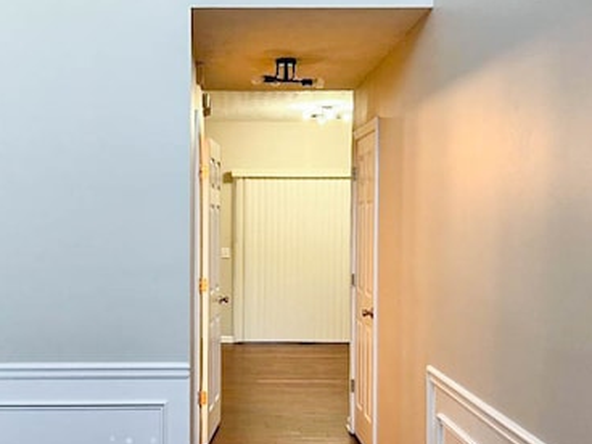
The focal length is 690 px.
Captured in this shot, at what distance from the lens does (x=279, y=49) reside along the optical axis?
11.9ft

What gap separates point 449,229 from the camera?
2.78 m

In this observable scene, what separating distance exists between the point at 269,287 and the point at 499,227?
619 centimetres

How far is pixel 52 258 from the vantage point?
2.80 m

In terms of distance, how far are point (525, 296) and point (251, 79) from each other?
2712 millimetres

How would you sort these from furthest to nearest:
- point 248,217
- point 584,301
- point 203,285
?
point 248,217 > point 203,285 > point 584,301

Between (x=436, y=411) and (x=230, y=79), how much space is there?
8.18 ft

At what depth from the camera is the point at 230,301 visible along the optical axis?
829 centimetres

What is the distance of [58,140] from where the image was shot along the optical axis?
9.25 feet

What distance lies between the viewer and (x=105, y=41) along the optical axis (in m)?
2.86

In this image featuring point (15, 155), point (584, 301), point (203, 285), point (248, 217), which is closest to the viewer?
point (584, 301)

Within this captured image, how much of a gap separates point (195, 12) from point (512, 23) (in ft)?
4.42

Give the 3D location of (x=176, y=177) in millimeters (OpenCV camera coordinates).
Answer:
(-503, -184, 2864)

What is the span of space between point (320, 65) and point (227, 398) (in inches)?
115

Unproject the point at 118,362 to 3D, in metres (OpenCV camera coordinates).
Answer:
(-0.76, 0.60, 2.83)

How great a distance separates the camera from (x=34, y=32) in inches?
111

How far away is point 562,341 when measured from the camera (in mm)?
1844

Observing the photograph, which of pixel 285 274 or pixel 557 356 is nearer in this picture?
pixel 557 356

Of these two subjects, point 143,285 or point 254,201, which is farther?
point 254,201

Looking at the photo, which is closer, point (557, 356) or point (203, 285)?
point (557, 356)

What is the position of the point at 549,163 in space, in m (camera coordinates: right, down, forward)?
(0.68, -0.15, 1.97)

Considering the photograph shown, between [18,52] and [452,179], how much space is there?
1.84 metres

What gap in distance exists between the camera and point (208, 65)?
4.00 meters
